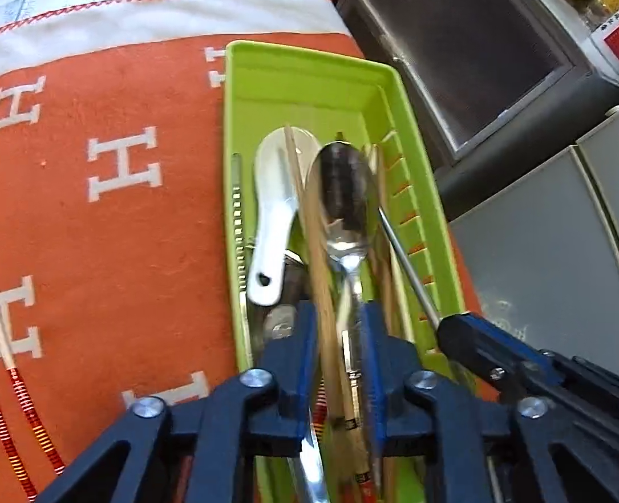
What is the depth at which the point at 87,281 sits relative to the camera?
160mm

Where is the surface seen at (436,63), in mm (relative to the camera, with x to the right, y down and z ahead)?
(241, -359, 571)

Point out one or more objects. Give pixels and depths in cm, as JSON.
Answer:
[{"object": "wooden chopstick", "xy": [315, 248], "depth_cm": 17.6}, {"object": "orange H-patterned cloth", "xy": [108, 265], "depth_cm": 16.6}, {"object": "green utensil tray", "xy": [273, 71], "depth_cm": 20.3}]

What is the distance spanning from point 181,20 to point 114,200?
16.8cm

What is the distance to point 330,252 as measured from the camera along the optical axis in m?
0.181

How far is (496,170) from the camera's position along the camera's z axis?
57.5 centimetres

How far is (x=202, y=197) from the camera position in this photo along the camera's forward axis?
0.639ft

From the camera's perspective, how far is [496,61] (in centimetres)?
45.8

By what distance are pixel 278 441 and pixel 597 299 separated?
0.566m

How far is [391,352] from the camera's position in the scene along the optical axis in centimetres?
9.4

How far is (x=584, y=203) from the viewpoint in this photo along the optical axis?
1.328 feet

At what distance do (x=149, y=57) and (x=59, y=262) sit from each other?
0.158m

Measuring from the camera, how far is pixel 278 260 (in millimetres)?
162

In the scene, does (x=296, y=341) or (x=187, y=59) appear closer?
(x=296, y=341)

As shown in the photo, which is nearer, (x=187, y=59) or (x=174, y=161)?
(x=174, y=161)

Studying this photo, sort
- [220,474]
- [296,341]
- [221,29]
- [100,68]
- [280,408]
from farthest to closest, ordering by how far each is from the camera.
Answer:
1. [221,29]
2. [100,68]
3. [296,341]
4. [280,408]
5. [220,474]

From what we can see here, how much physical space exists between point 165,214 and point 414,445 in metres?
0.168

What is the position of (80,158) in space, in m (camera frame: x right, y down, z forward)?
(-0.141, -0.053, 0.175)
